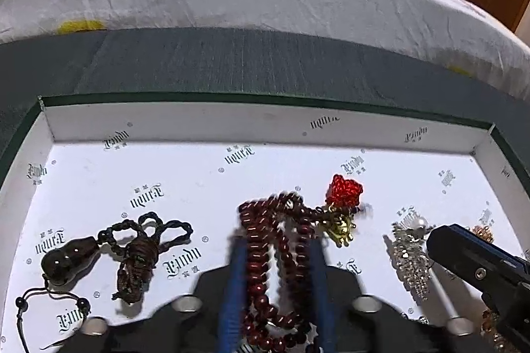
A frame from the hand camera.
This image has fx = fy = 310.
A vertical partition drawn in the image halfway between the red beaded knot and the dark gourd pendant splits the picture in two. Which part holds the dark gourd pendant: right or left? left
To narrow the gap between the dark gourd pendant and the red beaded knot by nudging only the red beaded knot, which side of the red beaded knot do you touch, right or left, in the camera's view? right
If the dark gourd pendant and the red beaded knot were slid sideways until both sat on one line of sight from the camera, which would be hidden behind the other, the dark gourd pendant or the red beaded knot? the red beaded knot
